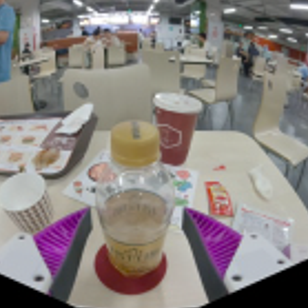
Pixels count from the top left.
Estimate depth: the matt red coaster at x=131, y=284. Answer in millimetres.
187 mm.

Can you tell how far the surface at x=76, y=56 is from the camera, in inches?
126.1 in.

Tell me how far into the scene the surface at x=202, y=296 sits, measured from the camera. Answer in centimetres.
17.7 cm.

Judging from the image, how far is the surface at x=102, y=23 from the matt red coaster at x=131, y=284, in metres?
8.266 m.

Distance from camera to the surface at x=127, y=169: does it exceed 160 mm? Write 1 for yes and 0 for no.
0

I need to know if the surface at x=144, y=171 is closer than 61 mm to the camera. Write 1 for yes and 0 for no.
0

